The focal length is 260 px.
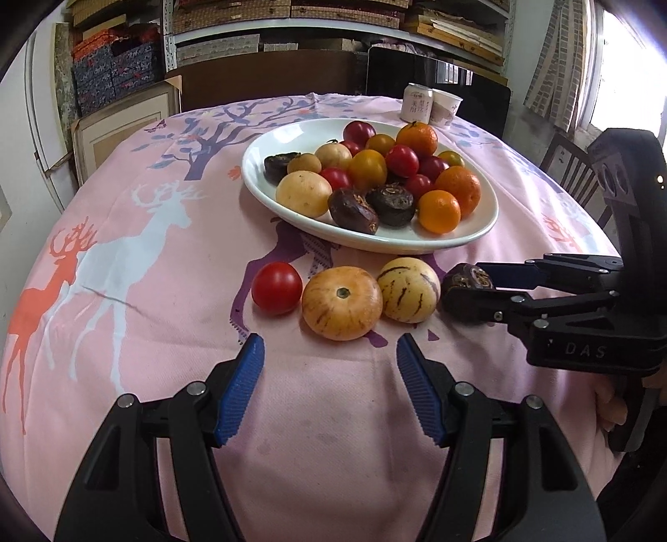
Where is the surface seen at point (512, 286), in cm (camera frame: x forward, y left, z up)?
(15.5, -13.5, -0.8)

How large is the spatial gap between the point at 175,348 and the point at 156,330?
2.0 cm

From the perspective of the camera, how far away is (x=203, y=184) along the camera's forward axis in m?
0.242

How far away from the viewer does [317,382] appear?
126 mm

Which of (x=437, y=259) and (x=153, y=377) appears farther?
(x=437, y=259)

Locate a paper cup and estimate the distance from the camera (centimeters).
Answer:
(446, 109), 42.6 centimeters

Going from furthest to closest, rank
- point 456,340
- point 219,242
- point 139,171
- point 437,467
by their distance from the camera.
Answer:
point 139,171
point 219,242
point 456,340
point 437,467

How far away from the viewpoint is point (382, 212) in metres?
0.192

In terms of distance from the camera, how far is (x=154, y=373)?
0.369 feet

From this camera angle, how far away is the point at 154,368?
114mm

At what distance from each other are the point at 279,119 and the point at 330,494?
0.518 meters

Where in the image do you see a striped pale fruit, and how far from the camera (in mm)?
[409,289], 135 mm

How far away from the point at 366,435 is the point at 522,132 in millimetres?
1840

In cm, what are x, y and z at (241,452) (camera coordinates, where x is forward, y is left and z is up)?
(9.5, 4.2, -8.4)

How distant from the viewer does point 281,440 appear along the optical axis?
102 millimetres

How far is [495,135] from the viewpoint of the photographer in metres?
1.190

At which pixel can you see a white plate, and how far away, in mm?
[417,246], 150 mm

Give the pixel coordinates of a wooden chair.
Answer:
[571, 175]

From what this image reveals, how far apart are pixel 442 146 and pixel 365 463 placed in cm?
34.3

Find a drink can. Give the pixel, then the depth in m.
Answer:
(414, 104), 0.425 m

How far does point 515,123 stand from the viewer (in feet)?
3.627

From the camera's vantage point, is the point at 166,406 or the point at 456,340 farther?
the point at 456,340

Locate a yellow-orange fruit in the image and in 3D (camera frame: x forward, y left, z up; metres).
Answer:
[342,302], at (0.129, -0.006, -0.014)
